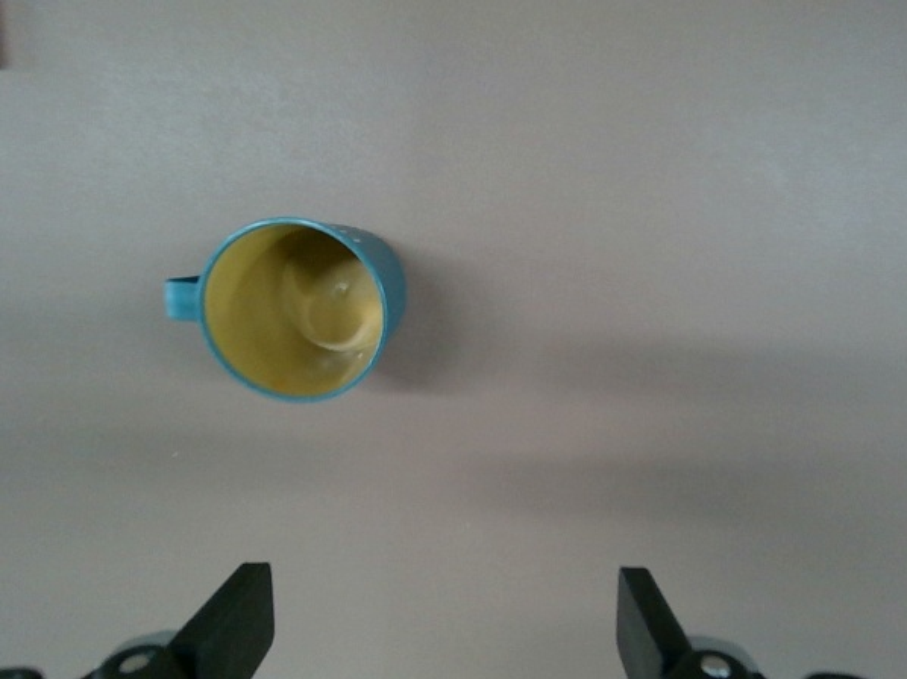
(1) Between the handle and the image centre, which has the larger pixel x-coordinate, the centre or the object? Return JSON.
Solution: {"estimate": "the centre"}
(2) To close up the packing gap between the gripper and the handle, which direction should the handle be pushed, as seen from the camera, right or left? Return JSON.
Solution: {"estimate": "right"}
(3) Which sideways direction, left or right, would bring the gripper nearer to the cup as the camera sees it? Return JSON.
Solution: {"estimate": "left"}
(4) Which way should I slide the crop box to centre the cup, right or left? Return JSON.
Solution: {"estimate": "left"}
